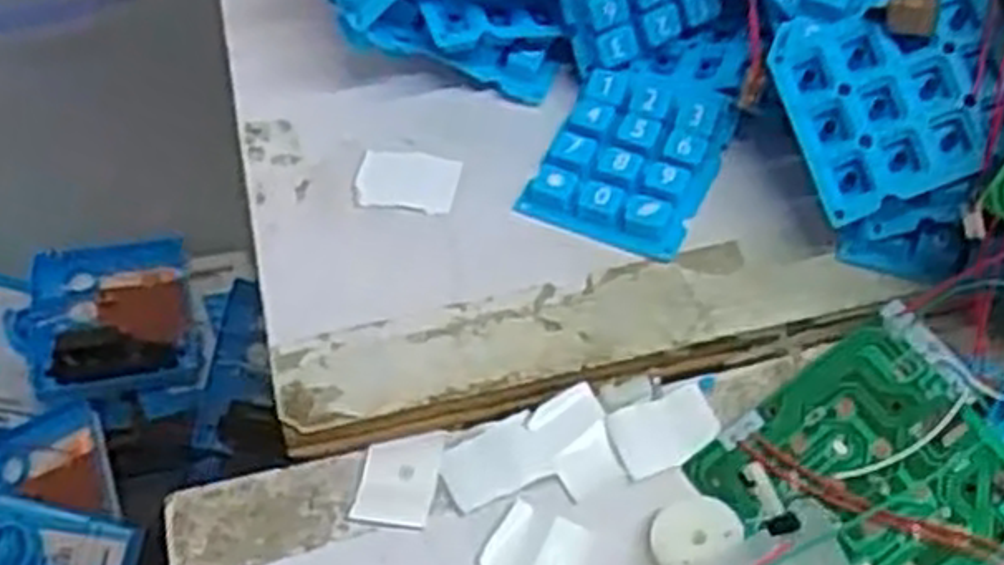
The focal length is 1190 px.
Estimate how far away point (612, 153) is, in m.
0.344
